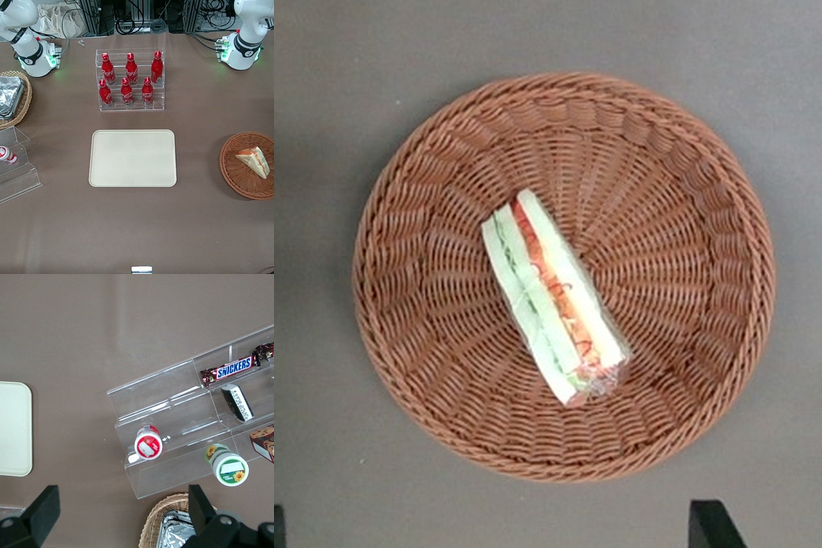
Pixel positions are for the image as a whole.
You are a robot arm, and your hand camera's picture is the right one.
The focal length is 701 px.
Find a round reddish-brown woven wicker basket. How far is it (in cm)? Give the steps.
Location: (448, 410)
Edges: (354, 277), (774, 277)
Size in pixels = 774 − 354 = 420 px
Real size ≈ 29.1 cm
Distance = focal length × real size ÷ size in pixels = 701 × 29.1 ÷ 420 = 48.6 cm
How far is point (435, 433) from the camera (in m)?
0.508
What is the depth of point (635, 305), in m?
0.530
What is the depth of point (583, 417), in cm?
54.0
